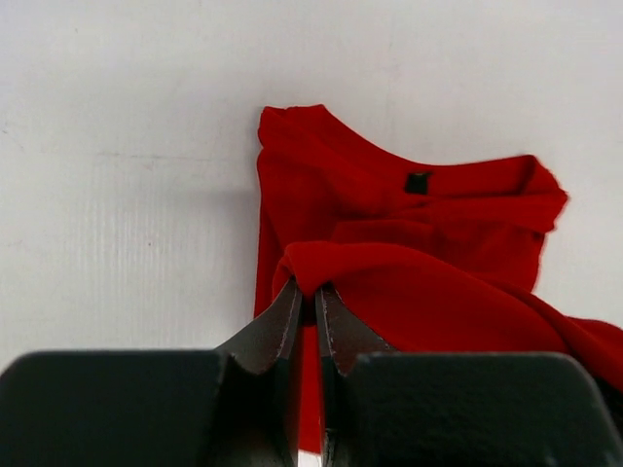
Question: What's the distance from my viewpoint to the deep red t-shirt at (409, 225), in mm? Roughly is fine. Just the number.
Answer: 254

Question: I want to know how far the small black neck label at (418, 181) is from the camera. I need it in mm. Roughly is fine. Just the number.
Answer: 259

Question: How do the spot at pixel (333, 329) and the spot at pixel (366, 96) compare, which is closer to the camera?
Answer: spot at pixel (333, 329)

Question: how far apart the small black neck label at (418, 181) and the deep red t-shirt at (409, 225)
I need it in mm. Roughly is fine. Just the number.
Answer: 31

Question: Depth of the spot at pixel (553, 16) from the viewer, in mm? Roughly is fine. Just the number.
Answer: 253

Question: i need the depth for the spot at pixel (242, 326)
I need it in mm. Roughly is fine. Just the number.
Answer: 264

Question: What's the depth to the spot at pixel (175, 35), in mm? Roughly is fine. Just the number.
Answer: 235

